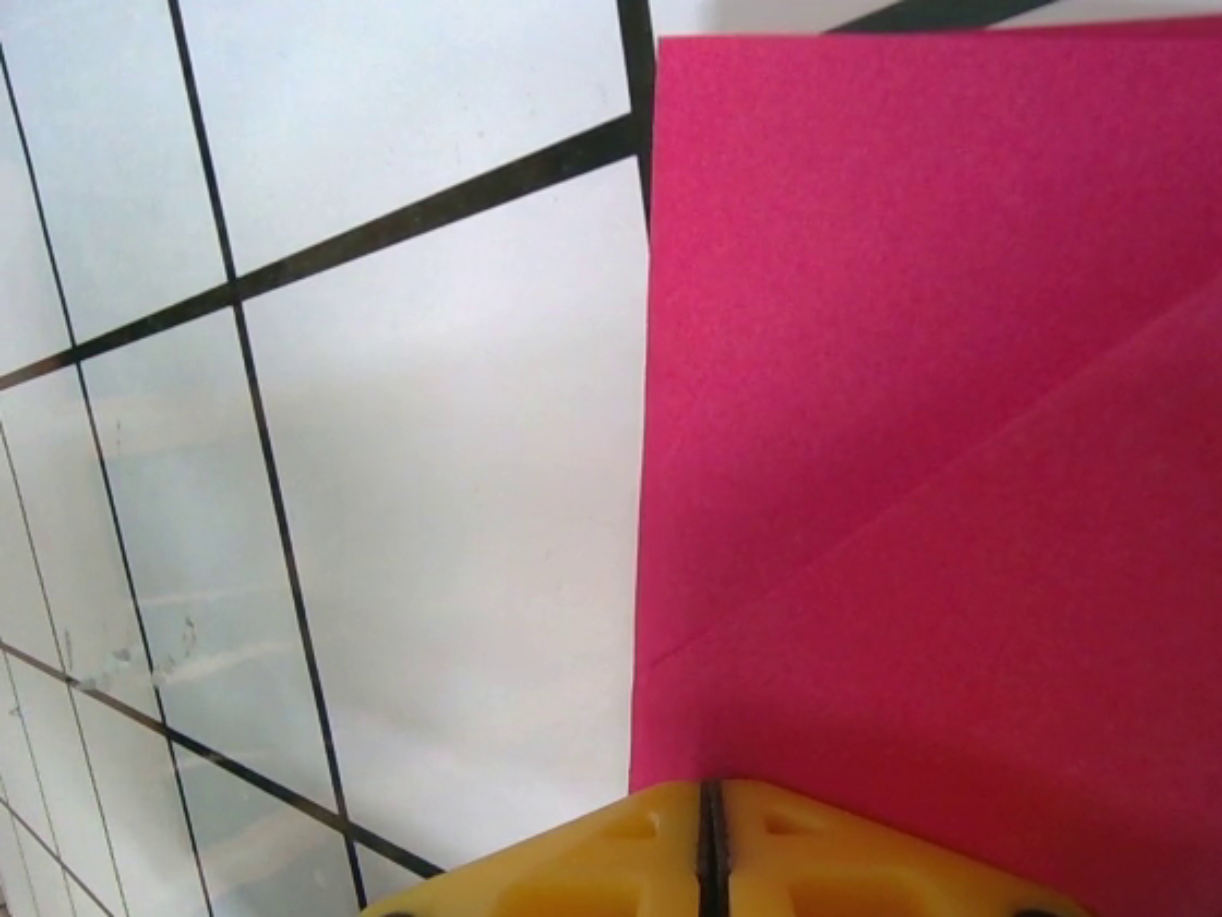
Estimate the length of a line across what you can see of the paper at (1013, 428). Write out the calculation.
Real size ≈ 6.1 cm
Opposite edges: (1013, 31), (1013, 867)
Size in the image = 867 - 31 = 836 px
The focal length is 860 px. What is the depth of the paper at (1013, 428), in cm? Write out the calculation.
Depth = focal length · real size / size in the image = 860 · 6.1 / 836 = 6.3 cm
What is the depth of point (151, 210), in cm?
16.3
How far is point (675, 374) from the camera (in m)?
0.080
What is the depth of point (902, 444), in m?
0.067
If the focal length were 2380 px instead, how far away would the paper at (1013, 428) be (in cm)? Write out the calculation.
Depth = focal length · real size / size in the image = 2380 · 6.1 / 836 = 17.4 cm
